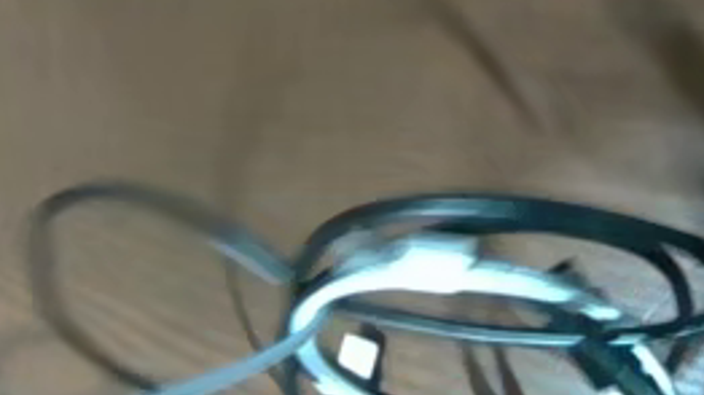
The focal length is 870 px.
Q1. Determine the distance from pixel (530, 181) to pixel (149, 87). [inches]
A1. 7.3 inches

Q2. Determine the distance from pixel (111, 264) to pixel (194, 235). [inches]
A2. 2.3 inches

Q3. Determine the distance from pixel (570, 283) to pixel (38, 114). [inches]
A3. 11.2 inches

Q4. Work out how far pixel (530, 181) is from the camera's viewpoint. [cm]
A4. 25.9 centimeters

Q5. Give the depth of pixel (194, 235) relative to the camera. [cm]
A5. 36.7 centimeters

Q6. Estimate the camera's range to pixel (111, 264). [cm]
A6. 40.6 centimeters

